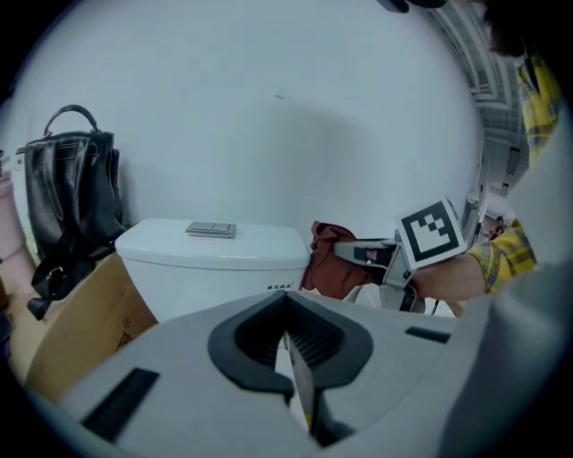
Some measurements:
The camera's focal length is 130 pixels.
> What depth does the camera see the spot at pixel [353, 158] at? Report lengths in cm.
around 38.2 cm
> Next: the spot at pixel [313, 299] or the spot at pixel [167, 161], which is closer to the camera?
the spot at pixel [313, 299]
> the spot at pixel [375, 123] vs the spot at pixel [236, 260], which is further away
the spot at pixel [375, 123]
> How far off is the spot at pixel [277, 128] from whoever took this picture? Report lengths in cm.
around 30.7 cm
> the depth at the spot at pixel [295, 154]? Report lengths in cm.
around 34.4 cm
